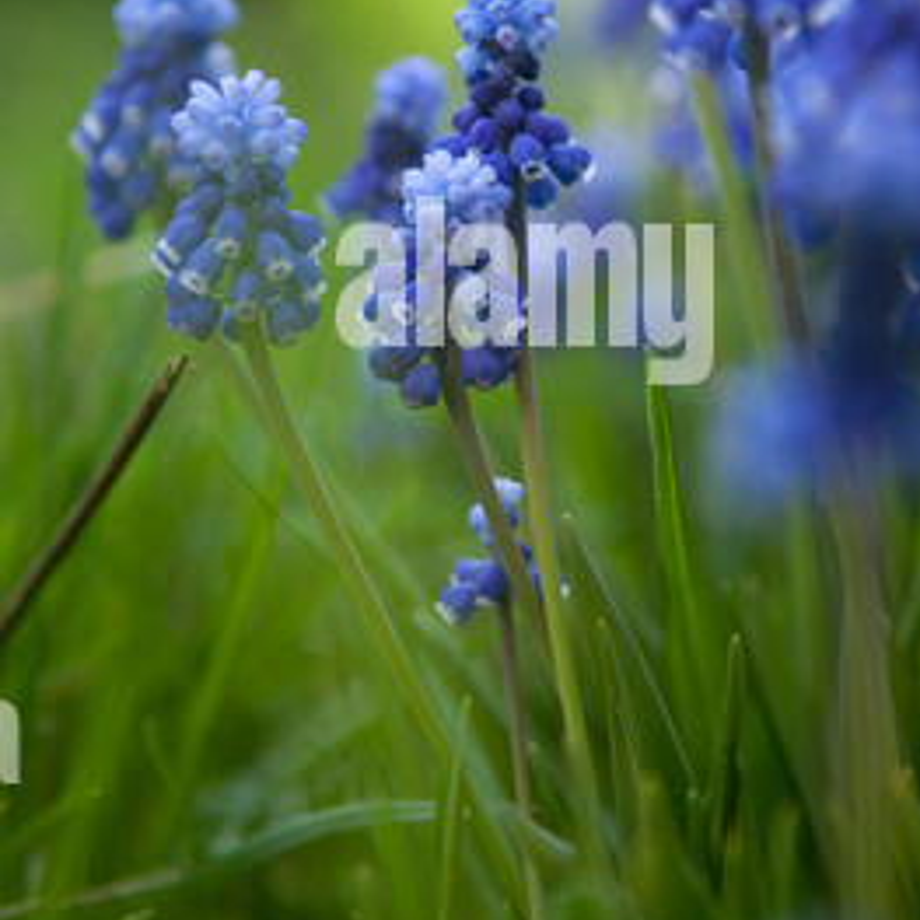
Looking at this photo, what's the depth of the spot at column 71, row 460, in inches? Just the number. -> 17
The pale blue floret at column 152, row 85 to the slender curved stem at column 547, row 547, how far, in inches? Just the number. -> 4
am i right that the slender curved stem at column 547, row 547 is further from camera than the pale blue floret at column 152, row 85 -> no
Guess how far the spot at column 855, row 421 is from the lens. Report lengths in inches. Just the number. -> 12
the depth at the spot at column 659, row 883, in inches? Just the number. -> 12
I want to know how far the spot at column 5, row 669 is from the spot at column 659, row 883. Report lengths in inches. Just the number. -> 5
